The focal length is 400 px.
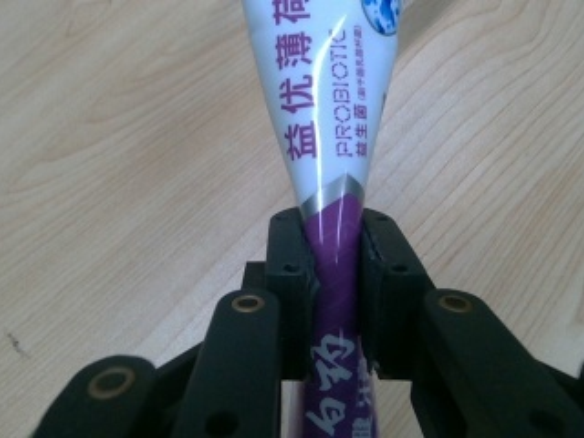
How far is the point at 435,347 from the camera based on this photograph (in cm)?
6.7

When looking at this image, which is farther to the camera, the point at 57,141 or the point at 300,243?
the point at 57,141

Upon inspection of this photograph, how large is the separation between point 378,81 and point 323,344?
0.211 ft

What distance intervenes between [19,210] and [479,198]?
0.22 metres

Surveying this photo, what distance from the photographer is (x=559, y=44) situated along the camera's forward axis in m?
0.20

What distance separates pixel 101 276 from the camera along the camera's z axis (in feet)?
0.61

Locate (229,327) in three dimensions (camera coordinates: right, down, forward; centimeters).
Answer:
(-1.0, 1.8, 6.6)

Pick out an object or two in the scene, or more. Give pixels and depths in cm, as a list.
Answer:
- tube (325, 110): 9.4 cm

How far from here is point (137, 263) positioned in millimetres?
186

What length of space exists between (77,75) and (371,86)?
18.4 cm

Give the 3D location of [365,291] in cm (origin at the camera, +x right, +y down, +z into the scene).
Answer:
(1.7, 1.6, 8.9)

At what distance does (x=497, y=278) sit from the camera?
174mm

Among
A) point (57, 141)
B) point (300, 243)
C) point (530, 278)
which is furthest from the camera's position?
point (57, 141)

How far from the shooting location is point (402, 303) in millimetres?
78

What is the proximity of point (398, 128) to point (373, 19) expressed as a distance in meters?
0.10

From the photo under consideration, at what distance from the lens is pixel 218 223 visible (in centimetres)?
18.8

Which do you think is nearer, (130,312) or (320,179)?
(320,179)

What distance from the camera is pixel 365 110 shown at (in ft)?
0.32
